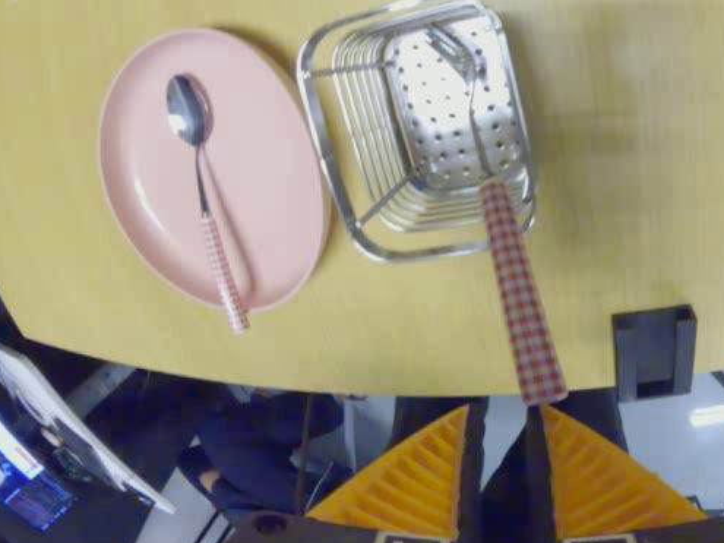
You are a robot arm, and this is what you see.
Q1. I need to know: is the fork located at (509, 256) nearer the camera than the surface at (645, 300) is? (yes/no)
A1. yes

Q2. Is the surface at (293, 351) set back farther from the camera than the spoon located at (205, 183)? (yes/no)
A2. yes

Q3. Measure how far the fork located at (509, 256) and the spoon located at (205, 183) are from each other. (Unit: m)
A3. Around 0.251 meters, point to point.

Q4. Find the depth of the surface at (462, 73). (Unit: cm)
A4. Estimated at 22.0 centimeters.

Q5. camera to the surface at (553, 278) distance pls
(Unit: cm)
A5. The camera is 26.7 centimeters from the surface at (553, 278).

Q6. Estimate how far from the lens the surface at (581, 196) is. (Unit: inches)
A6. 9.3 inches.

